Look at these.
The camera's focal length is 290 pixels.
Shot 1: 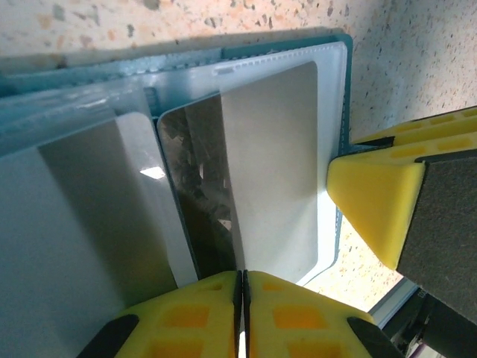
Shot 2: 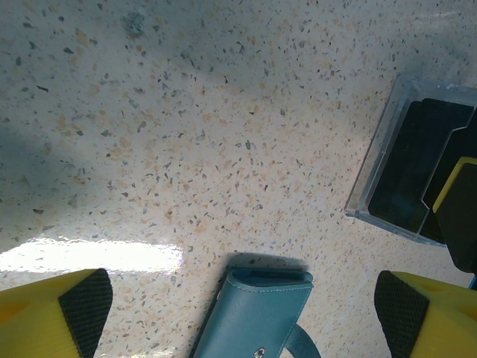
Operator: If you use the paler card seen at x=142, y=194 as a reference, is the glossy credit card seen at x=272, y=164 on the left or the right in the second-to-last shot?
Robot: Right
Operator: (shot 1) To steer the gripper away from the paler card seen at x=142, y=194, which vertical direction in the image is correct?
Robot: Down
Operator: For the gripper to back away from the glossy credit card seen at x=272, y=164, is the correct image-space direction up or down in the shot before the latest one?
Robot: Down
